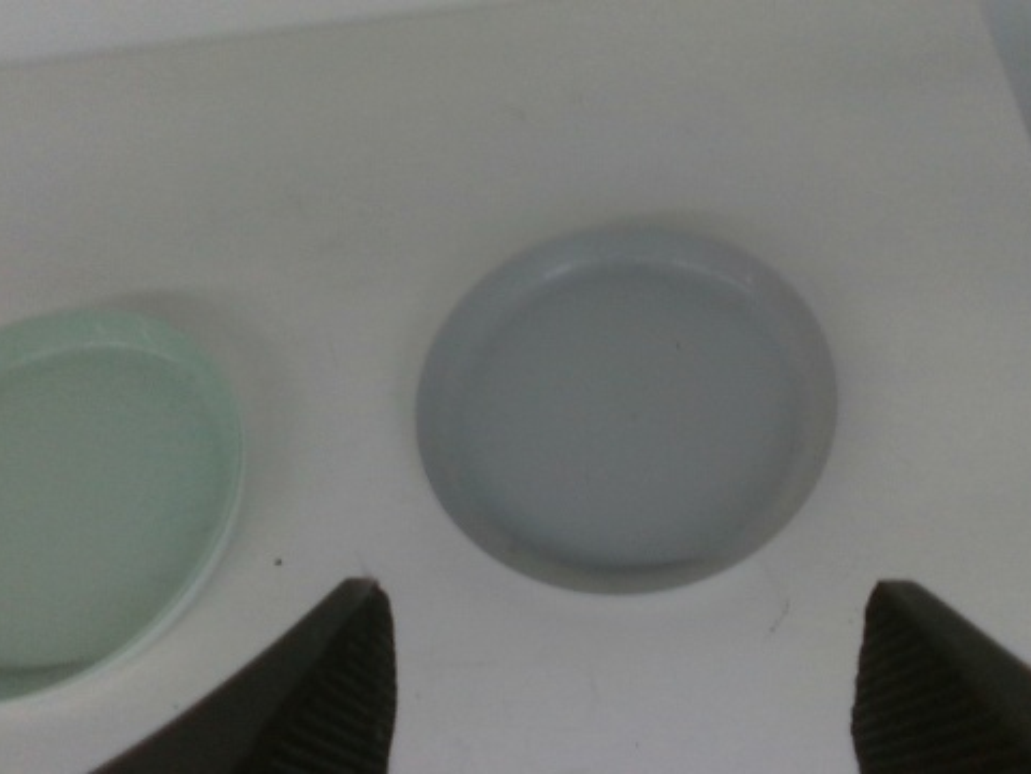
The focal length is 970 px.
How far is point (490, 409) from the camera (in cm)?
44.8
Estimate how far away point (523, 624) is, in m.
0.40
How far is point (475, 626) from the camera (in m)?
0.40
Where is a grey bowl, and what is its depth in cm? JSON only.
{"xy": [626, 403], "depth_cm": 44.0}
